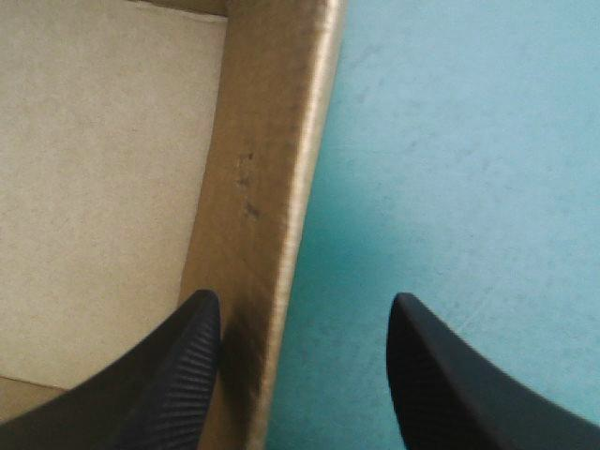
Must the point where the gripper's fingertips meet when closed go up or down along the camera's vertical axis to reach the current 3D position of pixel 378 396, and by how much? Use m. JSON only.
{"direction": "down", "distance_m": 0.051}

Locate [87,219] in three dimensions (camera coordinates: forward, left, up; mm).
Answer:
(204, 92, -7)

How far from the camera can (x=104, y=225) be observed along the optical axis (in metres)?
0.203

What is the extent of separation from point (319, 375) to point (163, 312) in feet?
0.241

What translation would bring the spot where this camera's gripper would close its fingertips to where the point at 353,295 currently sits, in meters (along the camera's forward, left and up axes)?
(0.078, -0.022, -0.008)

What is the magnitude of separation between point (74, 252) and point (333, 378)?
126mm

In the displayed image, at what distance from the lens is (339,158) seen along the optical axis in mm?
198

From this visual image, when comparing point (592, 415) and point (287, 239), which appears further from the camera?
point (592, 415)

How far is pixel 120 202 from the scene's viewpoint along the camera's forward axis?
0.665 feet

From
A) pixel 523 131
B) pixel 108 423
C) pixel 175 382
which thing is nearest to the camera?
pixel 108 423

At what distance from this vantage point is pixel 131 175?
0.202 meters

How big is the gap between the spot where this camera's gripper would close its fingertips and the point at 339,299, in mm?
81

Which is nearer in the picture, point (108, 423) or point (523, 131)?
point (108, 423)

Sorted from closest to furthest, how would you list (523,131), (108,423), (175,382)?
1. (108,423)
2. (175,382)
3. (523,131)

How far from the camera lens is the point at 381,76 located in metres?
0.196

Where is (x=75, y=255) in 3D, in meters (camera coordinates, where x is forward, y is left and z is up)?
(0.205, 0.098, -0.023)

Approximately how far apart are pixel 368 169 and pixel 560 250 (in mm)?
86

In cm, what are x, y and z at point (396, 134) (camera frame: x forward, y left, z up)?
(19.7, -4.1, 2.9)

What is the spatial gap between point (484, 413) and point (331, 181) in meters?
0.136

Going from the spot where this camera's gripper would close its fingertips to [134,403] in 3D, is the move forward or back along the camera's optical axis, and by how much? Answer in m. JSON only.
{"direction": "back", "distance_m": 0.052}

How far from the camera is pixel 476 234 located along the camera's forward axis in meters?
0.196

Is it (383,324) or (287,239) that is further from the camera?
(383,324)

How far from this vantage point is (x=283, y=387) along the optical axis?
20.4cm

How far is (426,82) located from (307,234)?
82 mm

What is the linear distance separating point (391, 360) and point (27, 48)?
0.195m

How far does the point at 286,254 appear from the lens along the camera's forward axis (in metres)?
0.102

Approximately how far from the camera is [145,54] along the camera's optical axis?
0.199 meters
